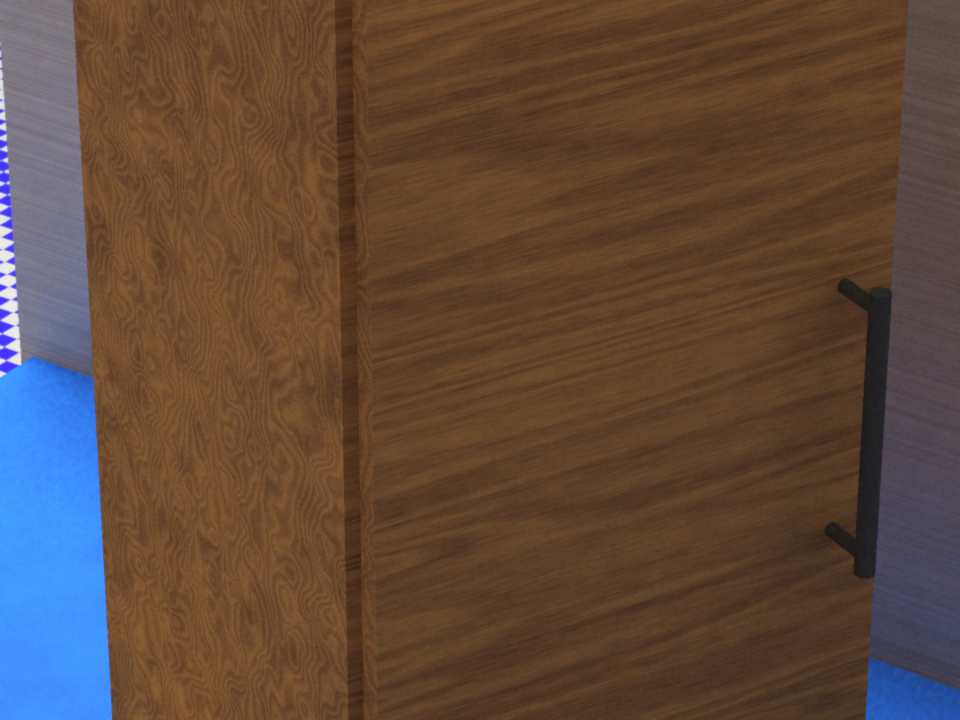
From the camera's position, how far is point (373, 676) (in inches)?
72.42

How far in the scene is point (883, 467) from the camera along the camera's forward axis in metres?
2.253

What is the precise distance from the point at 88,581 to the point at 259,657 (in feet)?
1.556

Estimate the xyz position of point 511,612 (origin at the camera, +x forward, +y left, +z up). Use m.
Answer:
(1.863, -0.015, -0.122)

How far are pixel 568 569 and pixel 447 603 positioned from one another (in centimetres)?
6.8

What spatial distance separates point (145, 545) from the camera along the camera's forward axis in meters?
2.039

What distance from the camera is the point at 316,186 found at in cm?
173.9

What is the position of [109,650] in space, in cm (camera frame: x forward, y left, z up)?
(212.7, 20.5, -16.1)

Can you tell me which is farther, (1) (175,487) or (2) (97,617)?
(2) (97,617)

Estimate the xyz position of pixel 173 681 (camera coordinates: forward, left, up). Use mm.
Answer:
(2052, 164, -172)

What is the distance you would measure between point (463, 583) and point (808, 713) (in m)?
0.254

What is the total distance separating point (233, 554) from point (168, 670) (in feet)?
0.476

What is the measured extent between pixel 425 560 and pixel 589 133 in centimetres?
22.1

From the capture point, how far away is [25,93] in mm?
2544

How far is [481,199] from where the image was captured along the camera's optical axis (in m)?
1.745

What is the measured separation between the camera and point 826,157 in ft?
6.043

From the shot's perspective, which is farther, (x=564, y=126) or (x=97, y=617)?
(x=97, y=617)

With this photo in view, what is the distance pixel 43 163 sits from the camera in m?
2.561

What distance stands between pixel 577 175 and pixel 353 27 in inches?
5.67

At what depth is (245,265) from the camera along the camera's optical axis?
1831 millimetres

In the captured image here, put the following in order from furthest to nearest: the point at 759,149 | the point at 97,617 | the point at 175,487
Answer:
1. the point at 97,617
2. the point at 175,487
3. the point at 759,149

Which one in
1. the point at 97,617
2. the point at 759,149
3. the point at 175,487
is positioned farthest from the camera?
the point at 97,617
